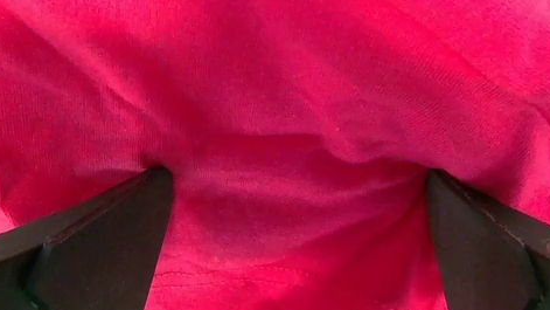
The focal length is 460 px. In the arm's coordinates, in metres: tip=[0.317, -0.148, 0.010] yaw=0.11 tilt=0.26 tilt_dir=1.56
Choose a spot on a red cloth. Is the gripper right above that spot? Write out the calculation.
Red cloth: at (300, 25)
Where the gripper would land: (297, 177)
Error right in the image ≈ 0.003 m
Error up in the image ≈ 0.054 m
Image right, in the arm's axes = (cos(yaw), sin(yaw)) = (cos(0.11), sin(0.11)) = (0.994, 0.110)
Image up, in the arm's axes = (-sin(yaw), cos(yaw)) = (-0.110, 0.994)
Move = error right × image right + error up × image up = 0.003 × (0.994, 0.110) + 0.054 × (-0.110, 0.994) = (-0.003, 0.054) m
Target = tip + move = (0.317, -0.148) + (-0.003, 0.054) = (0.314, -0.094) m
Distance to move = √((-0.003)² + 0.054²) = 0.054 m
Lined up (within 0.02 m)? 0.054 ≥ 0.02, so no
